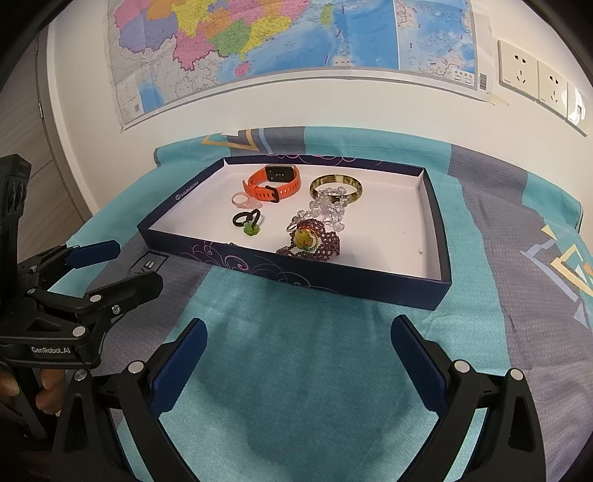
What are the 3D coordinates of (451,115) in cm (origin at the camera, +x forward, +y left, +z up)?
(25.0, -24.9, 22.8)

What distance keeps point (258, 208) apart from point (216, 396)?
0.197 m

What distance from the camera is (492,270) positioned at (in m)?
0.152

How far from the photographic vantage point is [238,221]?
238 mm

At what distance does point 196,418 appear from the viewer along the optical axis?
0.103m

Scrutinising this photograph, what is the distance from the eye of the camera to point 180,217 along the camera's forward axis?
0.849 feet

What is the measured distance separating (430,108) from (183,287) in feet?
1.370

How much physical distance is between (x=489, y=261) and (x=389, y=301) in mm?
122

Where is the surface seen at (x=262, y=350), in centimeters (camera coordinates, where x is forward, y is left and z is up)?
(13.7, 2.3, -6.0)

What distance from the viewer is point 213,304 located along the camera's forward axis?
167mm

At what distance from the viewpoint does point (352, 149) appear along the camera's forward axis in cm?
34.2

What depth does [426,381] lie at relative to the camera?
0.218ft

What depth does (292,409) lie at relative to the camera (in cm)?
10.7

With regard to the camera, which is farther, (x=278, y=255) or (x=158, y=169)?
(x=158, y=169)

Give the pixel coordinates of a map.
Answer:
[297,37]

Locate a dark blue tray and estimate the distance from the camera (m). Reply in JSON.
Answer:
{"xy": [437, 237], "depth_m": 0.162}

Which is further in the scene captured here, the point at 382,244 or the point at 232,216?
the point at 232,216

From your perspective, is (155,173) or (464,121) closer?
(464,121)

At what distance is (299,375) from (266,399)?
25mm
